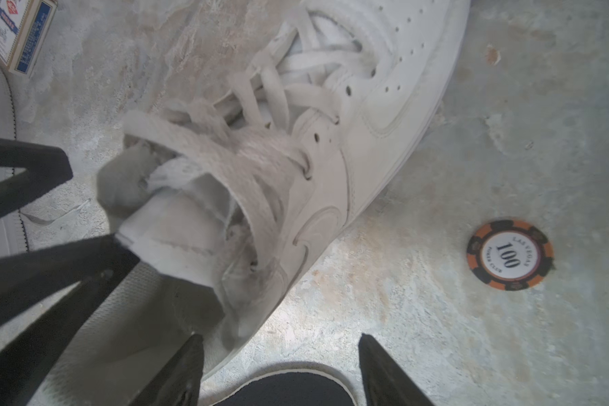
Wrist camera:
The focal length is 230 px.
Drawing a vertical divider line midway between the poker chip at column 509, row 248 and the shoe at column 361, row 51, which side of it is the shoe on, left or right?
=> Left
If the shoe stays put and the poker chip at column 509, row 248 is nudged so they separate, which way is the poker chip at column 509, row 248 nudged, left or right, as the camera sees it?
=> Right
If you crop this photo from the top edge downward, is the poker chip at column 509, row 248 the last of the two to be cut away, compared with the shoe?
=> Yes
